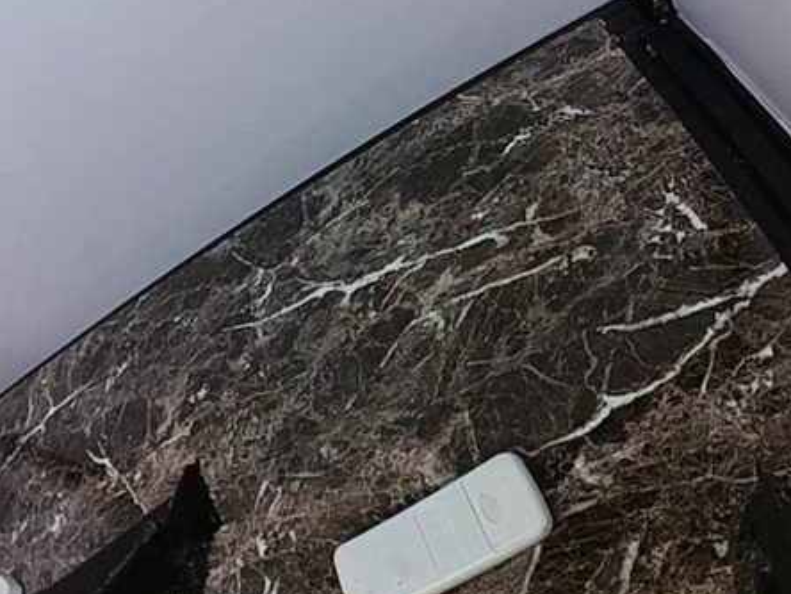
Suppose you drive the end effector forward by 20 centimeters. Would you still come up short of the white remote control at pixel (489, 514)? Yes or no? No
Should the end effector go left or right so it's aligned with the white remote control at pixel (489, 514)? Right, judging by the image.
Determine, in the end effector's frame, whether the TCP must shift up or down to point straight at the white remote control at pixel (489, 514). It's down in the gripper's frame.
